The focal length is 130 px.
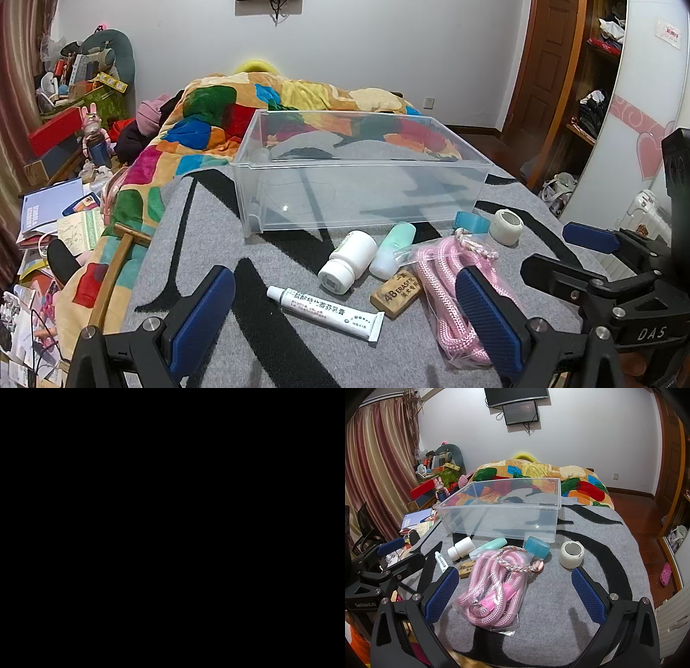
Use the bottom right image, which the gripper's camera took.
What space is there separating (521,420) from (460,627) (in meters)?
1.747

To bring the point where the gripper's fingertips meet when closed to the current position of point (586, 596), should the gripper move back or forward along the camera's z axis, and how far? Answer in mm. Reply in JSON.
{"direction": "back", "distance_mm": 53}

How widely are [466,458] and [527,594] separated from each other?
2039 mm

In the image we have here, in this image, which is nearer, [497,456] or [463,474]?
[497,456]

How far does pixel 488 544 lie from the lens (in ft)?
0.765

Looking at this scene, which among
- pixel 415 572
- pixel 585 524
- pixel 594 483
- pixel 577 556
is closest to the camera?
pixel 415 572

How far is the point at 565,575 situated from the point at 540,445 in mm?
1689

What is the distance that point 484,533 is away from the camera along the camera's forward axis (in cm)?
27.0

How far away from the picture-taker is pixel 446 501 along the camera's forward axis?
0.926ft

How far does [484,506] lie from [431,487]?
1.232 metres

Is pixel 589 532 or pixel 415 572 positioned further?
pixel 589 532

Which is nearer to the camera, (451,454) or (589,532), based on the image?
(589,532)

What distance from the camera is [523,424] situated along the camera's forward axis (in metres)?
1.237

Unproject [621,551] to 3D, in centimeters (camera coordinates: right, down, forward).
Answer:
(19.1, 3.6, 17.8)

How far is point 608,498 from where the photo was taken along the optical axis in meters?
0.522

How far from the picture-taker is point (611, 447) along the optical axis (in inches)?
43.80

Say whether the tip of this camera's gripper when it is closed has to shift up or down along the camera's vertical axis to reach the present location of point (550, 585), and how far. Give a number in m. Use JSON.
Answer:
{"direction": "down", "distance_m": 0.038}

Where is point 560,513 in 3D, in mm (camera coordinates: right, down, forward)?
(111, -43, 303)

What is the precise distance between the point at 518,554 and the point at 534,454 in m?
1.677

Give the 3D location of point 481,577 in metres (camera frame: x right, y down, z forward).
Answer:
(-0.044, 0.061, 0.168)

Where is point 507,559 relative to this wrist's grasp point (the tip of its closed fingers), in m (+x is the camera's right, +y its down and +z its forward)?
(-0.011, 0.002, 0.051)

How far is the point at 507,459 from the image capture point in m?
1.612

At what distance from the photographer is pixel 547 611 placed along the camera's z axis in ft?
0.450

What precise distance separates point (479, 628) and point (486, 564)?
9.2cm

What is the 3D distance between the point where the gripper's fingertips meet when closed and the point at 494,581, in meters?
0.048

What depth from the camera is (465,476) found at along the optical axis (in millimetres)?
1026

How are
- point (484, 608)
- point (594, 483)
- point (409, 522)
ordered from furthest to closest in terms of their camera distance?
point (409, 522)
point (594, 483)
point (484, 608)
